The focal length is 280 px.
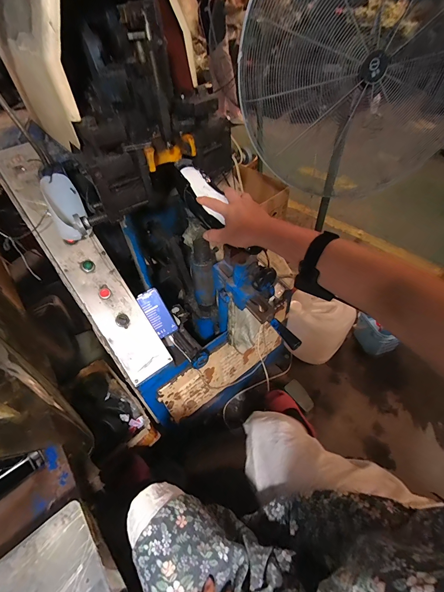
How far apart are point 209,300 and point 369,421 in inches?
39.95

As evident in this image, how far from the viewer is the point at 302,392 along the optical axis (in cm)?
130.5

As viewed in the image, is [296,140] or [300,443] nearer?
[300,443]

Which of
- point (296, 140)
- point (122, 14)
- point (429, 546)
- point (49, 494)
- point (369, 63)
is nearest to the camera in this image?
point (429, 546)

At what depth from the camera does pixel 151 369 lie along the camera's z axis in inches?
31.88

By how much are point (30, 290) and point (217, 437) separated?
1.127 meters

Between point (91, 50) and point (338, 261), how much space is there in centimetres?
66.9

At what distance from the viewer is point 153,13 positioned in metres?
0.469

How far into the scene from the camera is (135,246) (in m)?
0.758

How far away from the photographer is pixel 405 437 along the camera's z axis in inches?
49.45

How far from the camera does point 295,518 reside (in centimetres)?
47.0

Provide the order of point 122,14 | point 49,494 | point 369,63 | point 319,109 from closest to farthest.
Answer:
point 122,14
point 49,494
point 369,63
point 319,109

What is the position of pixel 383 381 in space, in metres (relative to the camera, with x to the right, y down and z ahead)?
(0.799, 0.421, 1.386)

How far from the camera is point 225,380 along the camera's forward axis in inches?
44.14

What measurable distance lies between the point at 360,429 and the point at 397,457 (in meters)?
0.166

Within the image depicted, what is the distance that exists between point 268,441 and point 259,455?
0.040 metres

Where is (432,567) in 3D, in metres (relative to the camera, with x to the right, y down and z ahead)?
(0.159, 0.205, 0.211)

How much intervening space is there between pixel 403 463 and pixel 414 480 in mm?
67

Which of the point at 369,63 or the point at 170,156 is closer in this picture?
the point at 170,156

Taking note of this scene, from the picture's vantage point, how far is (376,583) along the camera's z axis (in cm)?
23.1

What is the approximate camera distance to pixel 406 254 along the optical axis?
213.1 centimetres

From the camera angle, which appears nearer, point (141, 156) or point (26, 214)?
point (141, 156)

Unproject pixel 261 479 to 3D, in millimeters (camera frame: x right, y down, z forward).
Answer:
(85, 399, 610)
